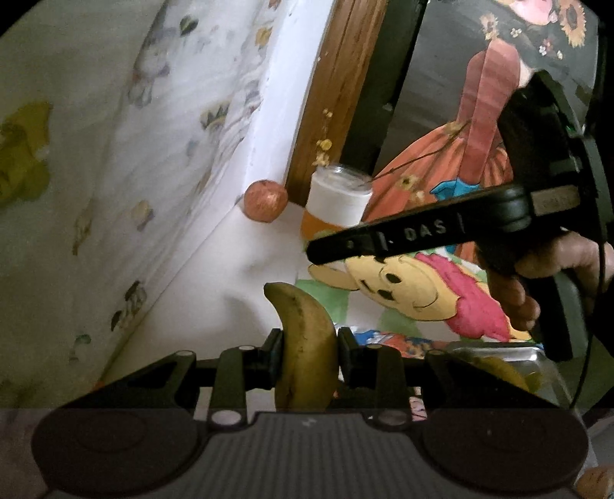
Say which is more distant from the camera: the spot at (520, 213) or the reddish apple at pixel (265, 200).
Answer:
The reddish apple at pixel (265, 200)
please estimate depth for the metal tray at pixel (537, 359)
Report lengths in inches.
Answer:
About 11 inches
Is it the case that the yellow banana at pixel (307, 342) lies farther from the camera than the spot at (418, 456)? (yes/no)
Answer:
Yes
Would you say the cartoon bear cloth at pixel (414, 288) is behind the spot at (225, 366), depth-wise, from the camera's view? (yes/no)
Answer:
Yes
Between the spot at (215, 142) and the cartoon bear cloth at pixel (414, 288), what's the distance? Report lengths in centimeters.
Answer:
About 31 centimeters
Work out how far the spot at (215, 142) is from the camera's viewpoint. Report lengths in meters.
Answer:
About 0.19 meters
